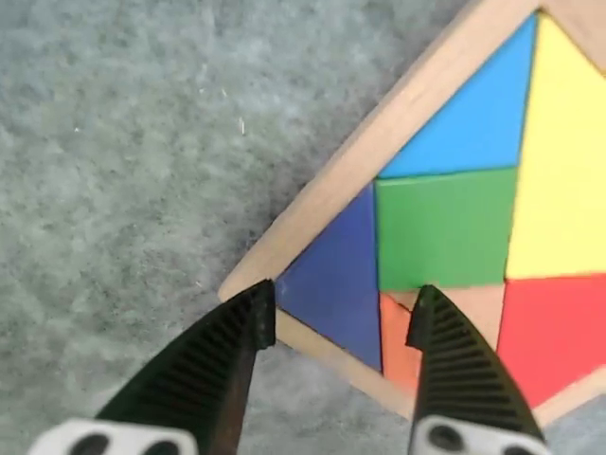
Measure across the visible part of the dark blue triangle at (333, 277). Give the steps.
Real span ≈ 3.1 cm
Endpoints: (279, 279), (376, 276)
Span in the image = √((376 - 279)² + (279 - 276)²) = 97 px
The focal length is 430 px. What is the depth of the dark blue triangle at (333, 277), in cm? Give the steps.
Distance from the camera = focal length · real span / span in the image = 430 · 3.1 / 97 = 13.7 cm
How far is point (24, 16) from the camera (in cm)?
10.6
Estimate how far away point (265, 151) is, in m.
0.121
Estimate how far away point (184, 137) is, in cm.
12.0
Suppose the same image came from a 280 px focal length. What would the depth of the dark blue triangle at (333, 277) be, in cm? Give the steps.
Distance from the camera = focal length · real span / span in the image = 280 · 3.1 / 97 = 8.9 cm
